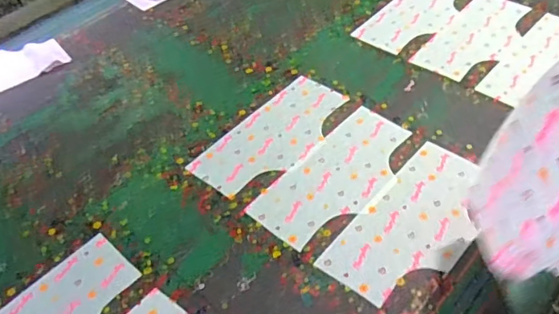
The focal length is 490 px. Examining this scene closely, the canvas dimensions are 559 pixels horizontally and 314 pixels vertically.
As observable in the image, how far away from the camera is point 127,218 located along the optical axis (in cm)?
77.7

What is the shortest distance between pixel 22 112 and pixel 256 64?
1.534 ft

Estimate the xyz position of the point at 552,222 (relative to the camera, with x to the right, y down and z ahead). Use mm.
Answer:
(275, 67, 492)

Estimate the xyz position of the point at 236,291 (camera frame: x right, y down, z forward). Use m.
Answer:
(-0.060, 0.188, 0.682)

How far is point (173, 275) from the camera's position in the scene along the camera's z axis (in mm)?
706

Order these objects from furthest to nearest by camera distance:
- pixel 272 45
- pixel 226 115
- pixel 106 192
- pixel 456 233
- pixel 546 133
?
1. pixel 272 45
2. pixel 226 115
3. pixel 106 192
4. pixel 456 233
5. pixel 546 133

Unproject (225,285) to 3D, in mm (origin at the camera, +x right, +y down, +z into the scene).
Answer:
(-76, 182, 689)

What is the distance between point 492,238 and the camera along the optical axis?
2.037 feet

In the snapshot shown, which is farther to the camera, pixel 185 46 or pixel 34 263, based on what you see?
pixel 185 46

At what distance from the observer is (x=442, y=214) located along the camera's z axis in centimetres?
74.1

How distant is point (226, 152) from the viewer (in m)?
0.858

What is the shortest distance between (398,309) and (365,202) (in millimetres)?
180

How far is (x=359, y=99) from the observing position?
925 millimetres

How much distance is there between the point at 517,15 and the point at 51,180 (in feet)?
3.219

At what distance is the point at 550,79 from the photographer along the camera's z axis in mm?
471

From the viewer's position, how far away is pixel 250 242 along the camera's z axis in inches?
28.87

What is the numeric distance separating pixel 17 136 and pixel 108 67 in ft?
0.755

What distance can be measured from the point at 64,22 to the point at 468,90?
110.9cm

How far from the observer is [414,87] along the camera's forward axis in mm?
933

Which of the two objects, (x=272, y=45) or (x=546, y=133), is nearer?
(x=546, y=133)

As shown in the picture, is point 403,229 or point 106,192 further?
point 106,192

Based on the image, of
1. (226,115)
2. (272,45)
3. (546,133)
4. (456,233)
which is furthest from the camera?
(272,45)

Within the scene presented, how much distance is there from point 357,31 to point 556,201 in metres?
0.655
